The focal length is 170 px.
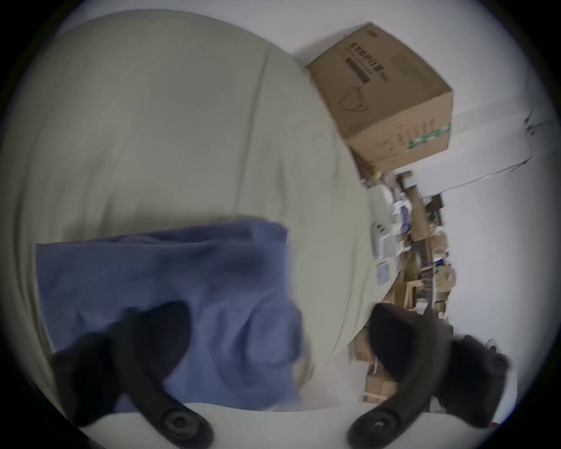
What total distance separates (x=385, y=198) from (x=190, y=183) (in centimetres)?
62.6

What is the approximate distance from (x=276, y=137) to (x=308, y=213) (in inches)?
5.79

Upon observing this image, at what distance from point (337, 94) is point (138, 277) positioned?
80.6 centimetres

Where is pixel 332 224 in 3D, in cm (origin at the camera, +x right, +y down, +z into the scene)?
(11.1, -0.2, 34.5)

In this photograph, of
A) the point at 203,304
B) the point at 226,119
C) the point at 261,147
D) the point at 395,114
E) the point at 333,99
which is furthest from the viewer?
the point at 333,99

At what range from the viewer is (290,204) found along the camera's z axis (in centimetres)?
26.0

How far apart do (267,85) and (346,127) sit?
36.4 centimetres

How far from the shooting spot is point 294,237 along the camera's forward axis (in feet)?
0.826

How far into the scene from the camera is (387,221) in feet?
1.716

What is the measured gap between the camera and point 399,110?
0.368 metres

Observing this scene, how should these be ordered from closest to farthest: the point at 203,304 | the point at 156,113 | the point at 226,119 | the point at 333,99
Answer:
1. the point at 203,304
2. the point at 156,113
3. the point at 226,119
4. the point at 333,99

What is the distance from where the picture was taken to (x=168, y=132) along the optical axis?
0.141 meters

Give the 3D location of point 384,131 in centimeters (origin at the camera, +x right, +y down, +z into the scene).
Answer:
(39.7, -35.7, 48.7)

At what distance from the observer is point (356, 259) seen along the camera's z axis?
1.350 ft

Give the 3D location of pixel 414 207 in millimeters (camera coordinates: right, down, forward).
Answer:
(1191, -158, 1156)

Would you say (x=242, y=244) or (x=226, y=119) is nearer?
(x=242, y=244)

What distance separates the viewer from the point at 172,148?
0.143 meters

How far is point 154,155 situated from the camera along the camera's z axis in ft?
0.423

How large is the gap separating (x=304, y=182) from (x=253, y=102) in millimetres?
179

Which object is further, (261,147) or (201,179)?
(261,147)

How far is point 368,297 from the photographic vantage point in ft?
1.450

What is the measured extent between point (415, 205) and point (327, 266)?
141.9 cm

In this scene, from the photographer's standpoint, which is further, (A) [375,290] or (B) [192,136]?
(A) [375,290]
